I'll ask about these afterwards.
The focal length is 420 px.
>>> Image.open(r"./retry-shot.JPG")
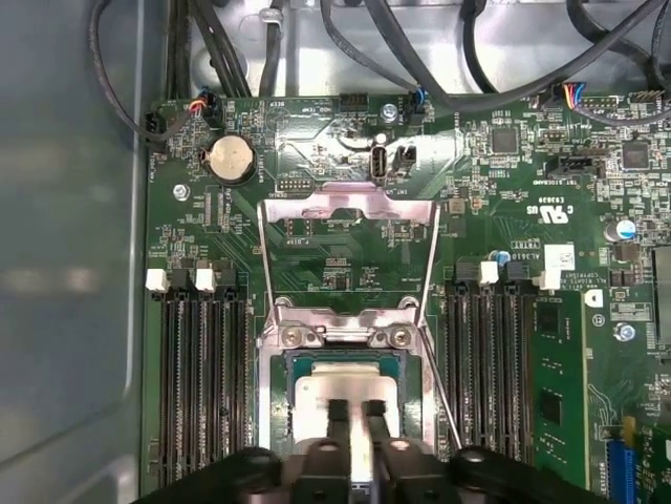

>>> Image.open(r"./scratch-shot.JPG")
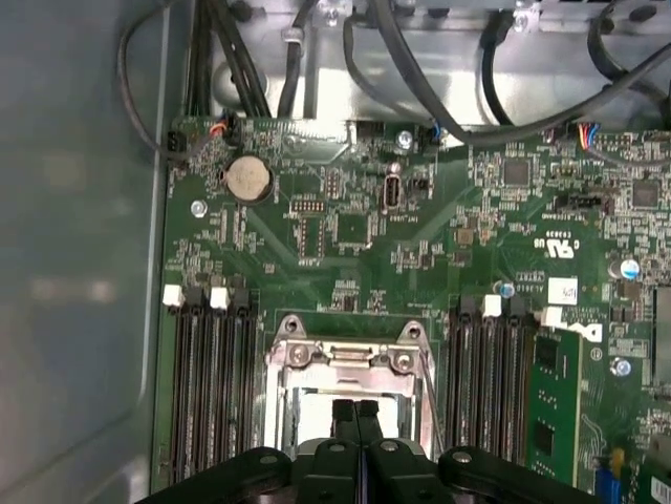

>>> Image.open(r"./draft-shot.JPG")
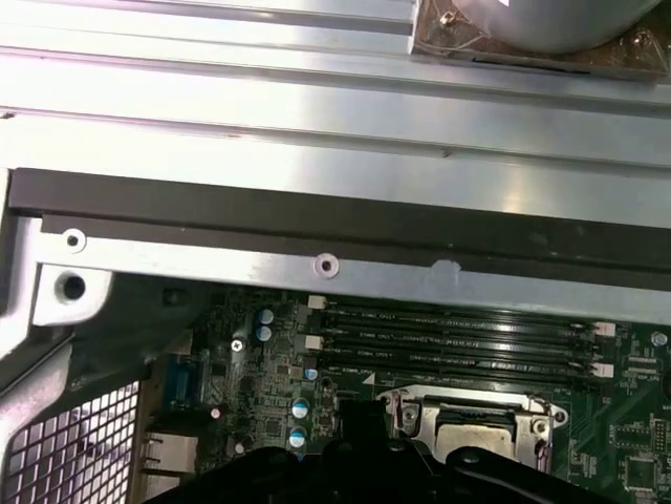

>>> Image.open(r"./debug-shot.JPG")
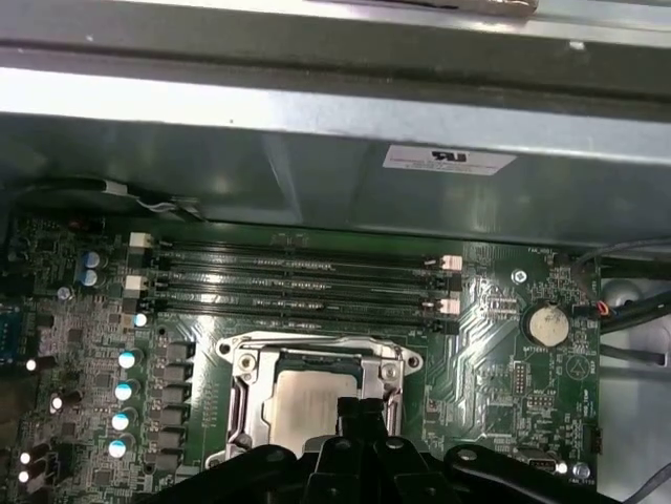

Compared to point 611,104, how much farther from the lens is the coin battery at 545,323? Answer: About 6 inches
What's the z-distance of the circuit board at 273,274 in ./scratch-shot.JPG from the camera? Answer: About 8 inches
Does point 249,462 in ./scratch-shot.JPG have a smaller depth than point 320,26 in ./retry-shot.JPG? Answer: Yes
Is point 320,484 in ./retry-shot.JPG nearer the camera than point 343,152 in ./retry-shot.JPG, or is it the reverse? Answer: Point 320,484 in ./retry-shot.JPG
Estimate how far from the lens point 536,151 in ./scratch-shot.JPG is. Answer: About 7 inches
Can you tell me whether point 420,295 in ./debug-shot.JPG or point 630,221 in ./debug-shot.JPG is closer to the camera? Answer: Point 630,221 in ./debug-shot.JPG
